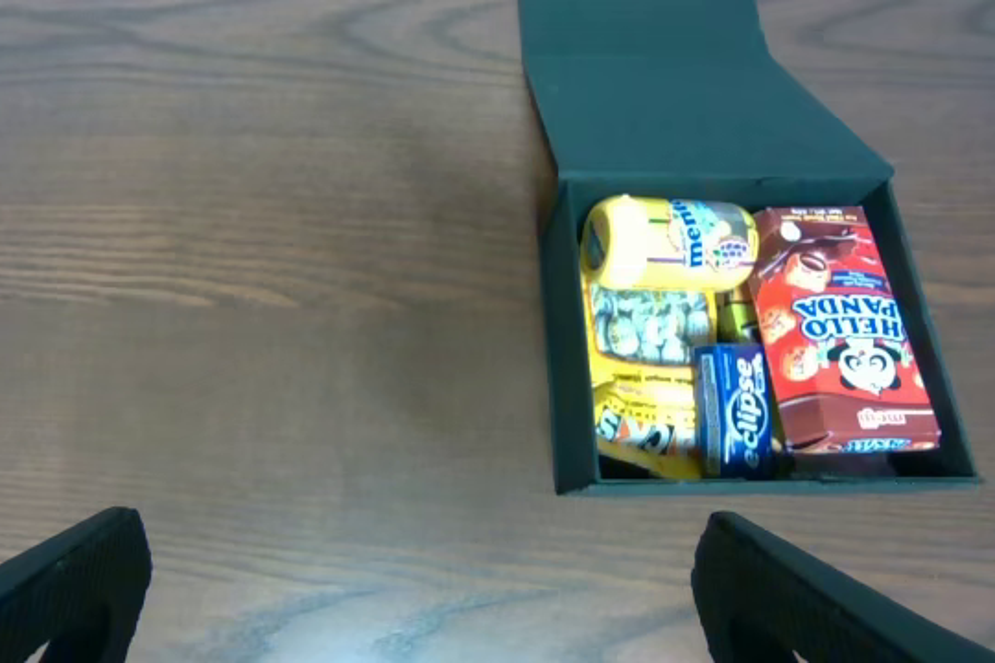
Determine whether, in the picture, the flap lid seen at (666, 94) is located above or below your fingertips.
Above.

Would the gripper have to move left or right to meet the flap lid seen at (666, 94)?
Right.

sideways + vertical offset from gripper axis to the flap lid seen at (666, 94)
Right 18.1 cm, up 3.7 cm.

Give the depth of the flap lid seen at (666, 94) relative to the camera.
Roughly 43.3 cm.

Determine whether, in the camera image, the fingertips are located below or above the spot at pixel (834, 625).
Above.

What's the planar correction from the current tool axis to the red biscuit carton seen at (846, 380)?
Right 22.7 cm, down 8.8 cm.

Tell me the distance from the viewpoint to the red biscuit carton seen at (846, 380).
Roughly 31.3 cm.

